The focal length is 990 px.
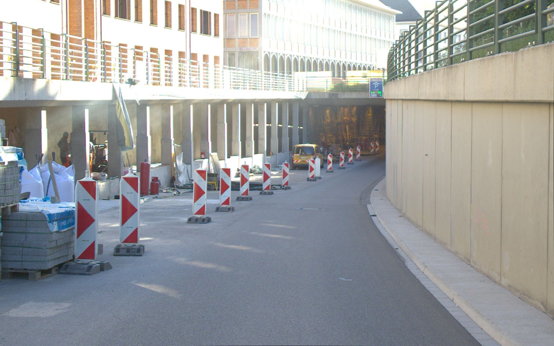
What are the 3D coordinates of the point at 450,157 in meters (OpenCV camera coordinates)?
(2.77, -0.18, 15.60)

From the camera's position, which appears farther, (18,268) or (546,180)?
(18,268)

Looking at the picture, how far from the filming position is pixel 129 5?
226ft

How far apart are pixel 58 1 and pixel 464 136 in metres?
45.1

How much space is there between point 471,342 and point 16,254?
588 centimetres

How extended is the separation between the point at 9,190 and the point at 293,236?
328 inches

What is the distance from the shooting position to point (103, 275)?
12602mm

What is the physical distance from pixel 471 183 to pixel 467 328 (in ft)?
15.6

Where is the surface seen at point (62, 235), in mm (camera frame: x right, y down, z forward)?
(-2617, 809, 12152)

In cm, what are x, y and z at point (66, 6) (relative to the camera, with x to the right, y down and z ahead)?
(-1202, -937, 5706)

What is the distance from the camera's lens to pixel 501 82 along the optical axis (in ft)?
35.1

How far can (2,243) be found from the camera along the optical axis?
444 inches

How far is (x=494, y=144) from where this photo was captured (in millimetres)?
11563

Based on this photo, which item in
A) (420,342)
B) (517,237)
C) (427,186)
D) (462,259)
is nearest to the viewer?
(420,342)

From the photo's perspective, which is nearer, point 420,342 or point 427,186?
point 420,342

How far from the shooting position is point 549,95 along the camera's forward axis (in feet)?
28.0

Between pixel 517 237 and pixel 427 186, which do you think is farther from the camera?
pixel 427 186

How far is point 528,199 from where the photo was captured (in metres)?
9.77

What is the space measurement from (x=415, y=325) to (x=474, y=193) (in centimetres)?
434

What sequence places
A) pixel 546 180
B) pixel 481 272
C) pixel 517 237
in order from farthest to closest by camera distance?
1. pixel 481 272
2. pixel 517 237
3. pixel 546 180

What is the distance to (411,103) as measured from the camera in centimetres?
2449

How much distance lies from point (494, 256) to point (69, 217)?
5302 mm

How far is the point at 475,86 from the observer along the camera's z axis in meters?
12.4
